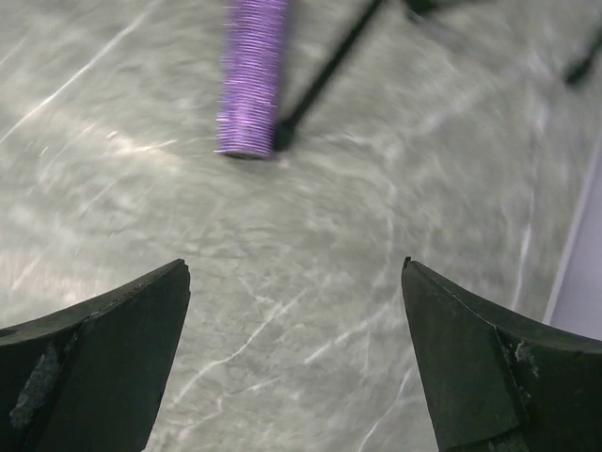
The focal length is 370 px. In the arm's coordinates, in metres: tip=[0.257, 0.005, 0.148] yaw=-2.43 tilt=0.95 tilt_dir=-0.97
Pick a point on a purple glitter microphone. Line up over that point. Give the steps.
Purple glitter microphone: pixel (258, 21)
Spot straight below the gripper: (274, 260)
Error right in the picture ≈ -0.015 m
Error up in the picture ≈ 0.168 m
Picture right, in the arm's axes = (cos(yaw), sin(yaw)) = (cos(-2.43), sin(-2.43)) = (-0.757, -0.653)
Picture up, in the arm's axes = (-sin(yaw), cos(yaw)) = (0.653, -0.757)
Move = error right × picture right + error up × picture up = -0.015 × (-0.757, -0.653) + 0.168 × (0.653, -0.757) = (0.121, -0.117) m
Goal = tip + move = (0.257, 0.005) + (0.121, -0.117) = (0.378, -0.112) m
Distance to move = √(0.121² + (-0.117)²) = 0.168 m
Lined up before moving (within 0.02 m)? 0.168 ≥ 0.02, so no
